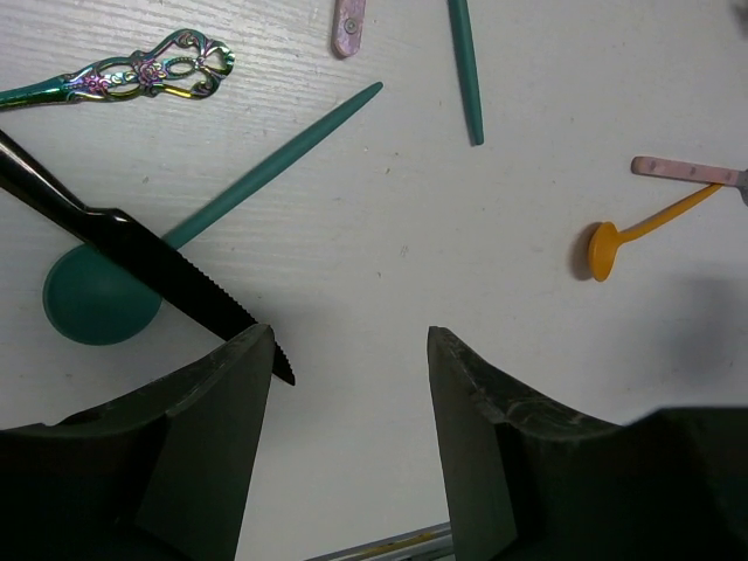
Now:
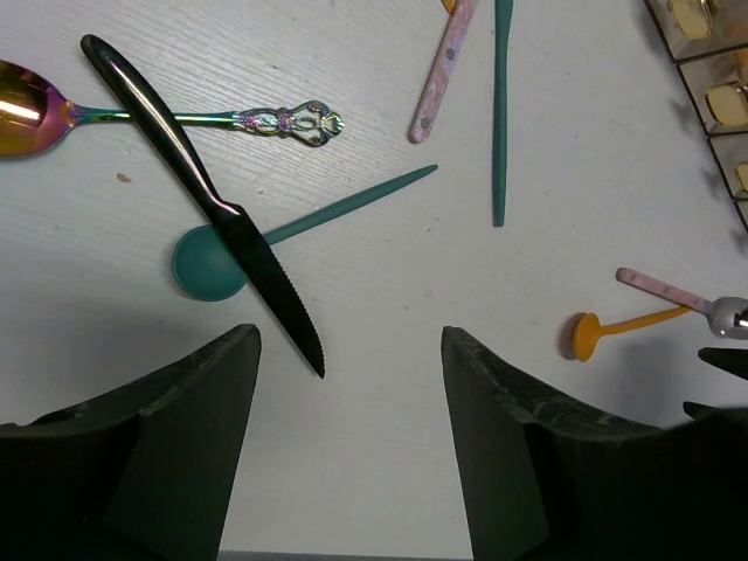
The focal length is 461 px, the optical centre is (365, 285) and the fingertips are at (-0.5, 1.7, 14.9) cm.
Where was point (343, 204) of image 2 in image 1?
[265, 167]
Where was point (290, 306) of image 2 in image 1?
[228, 317]
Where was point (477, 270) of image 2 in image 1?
[460, 206]
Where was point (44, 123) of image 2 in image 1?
out of view
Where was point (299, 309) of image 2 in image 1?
[242, 316]
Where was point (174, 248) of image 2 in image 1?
[43, 286]
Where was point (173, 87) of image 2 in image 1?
out of view
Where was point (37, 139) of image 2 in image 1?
out of view
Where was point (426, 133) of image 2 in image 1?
[355, 41]
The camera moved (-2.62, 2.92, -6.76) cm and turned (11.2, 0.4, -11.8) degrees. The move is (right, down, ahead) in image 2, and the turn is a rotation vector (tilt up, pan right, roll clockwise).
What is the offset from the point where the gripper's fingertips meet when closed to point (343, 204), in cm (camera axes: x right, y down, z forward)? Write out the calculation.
In image 1: (265, 167)
Lens distortion: small
Corrected for the turn = (265, 167) rotated by (-11.2, -0.4, 11.8) degrees = (281, 241)
Shift in x = 281 - 343 = -62 px
Pixels from centre = 281 - 365 = -84 px
Depth = (focal length * move right - pixels from centre * move ahead) / shift = (461 * (-2.62) - (-84) * (-6.76)) / (-62) = (-1207.82 - 567.84) / (-62) = -1775.66 / (-62) = 28.6 cm
Right of the camera = (x - centre x) * depth / focal length = (343 - 365) * 28.6 / 461 = -1.4 cm
Down from the camera = (y - centre y) * depth / focal length = (204 - 285) * 28.6 / 461 = -5.0 cm
From the fingertips = (right, down, depth) - fingertips = (-1.4, -5.0, 28.6) - (-0.5, 1.7, 14.9) = (-0.9, -6.7, 13.7) cm
Between the fingers? no
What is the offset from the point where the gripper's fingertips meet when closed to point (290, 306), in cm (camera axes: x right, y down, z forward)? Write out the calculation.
In image 1: (228, 317)
Lens distortion: small
Corrected for the turn = (228, 317) rotated by (-11.2, -0.4, 11.8) degrees = (208, 379)
Shift in x = 208 - 290 = -82 px
Pixels from centre = 208 - 365 = -157 px
Depth = (focal length * move right - pixels from centre * move ahead) / shift = (461 * (-2.62) - (-157) * (-6.76)) / (-82) = (-1207.82 - 1061.32) / (-82) = -2269.14 / (-82) = 27.7 cm
Right of the camera = (x - centre x) * depth / focal length = (290 - 365) * 27.7 / 461 = -4.5 cm
Down from the camera = (y - centre y) * depth / focal length = (306 - 285) * 27.7 / 461 = 1.3 cm
From the fingertips = (right, down, depth) - fingertips = (-4.5, 1.3, 27.7) - (-0.5, 1.7, 14.9) = (-4.0, -0.4, 12.8) cm
Between the fingers? no
